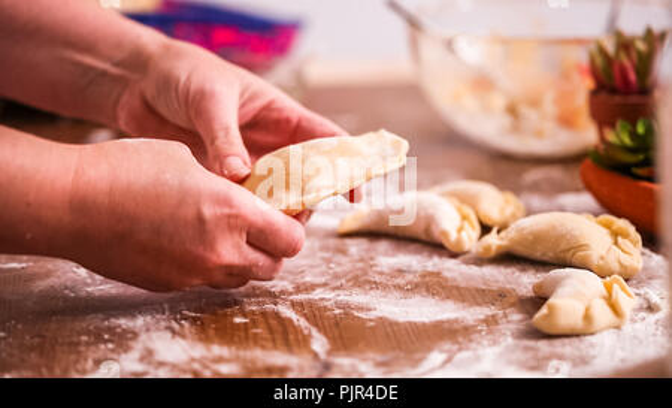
**Question:** Between the raw empanada dough seen at column 571, row 242 and the folded dough circle seen at column 324, row 168, how far is it in m? Format: JSON
**Answer:** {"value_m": 0.149}

**Question:** Estimate the real-world distance between the spot at column 574, row 344 and the spot at column 645, row 198. Measure in m. Format: JSON
**Answer:** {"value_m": 0.152}

**Question:** I'd like to know the distance between the spot at column 203, row 308 and the spot at column 209, row 195. Measure in m. Format: JSON
**Answer:** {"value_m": 0.071}

**Question:** Give me the range from the camera to the spot at column 574, row 344. Measure in m. Format: JSON
**Answer:** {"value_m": 0.600}

**Question:** In this picture, how far from the camera is the folded dough circle seen at column 324, row 168 in m? Format: JSON
**Answer:** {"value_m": 0.653}

**Question:** hey which is further back, the spot at column 209, row 195 or the spot at column 645, row 198
Format: JSON
**Answer:** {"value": "spot at column 645, row 198"}

**Question:** Would you say the raw empanada dough seen at column 571, row 242 lies more than 0.36 m from where the camera is? Format: JSON
**Answer:** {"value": true}

